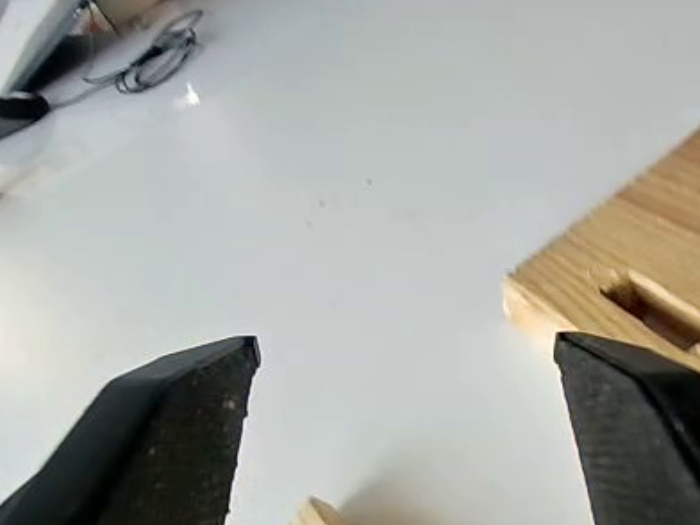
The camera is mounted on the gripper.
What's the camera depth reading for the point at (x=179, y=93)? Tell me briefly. Approximately 0.580 m.
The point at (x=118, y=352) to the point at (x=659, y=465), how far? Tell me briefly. Roughly 0.300 m.
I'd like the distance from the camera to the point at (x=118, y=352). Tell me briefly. 0.309 m from the camera.
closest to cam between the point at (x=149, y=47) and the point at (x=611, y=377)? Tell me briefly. That would be the point at (x=611, y=377).
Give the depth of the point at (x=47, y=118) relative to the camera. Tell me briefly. It's about 0.692 m away.
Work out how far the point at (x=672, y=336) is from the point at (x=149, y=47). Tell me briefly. 0.706 m
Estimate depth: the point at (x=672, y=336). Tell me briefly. Looks like 0.173 m.
